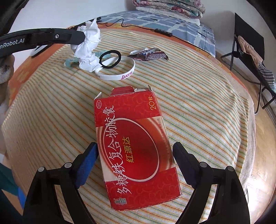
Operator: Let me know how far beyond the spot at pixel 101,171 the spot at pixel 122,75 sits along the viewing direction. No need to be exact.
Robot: 5 centimeters.
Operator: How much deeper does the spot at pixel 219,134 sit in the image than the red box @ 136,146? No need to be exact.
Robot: 3 centimeters.
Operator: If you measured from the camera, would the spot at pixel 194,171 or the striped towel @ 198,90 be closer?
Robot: The spot at pixel 194,171.
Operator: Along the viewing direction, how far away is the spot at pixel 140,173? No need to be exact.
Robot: 9 centimeters.
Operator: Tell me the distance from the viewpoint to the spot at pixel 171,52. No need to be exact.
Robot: 21 centimeters.
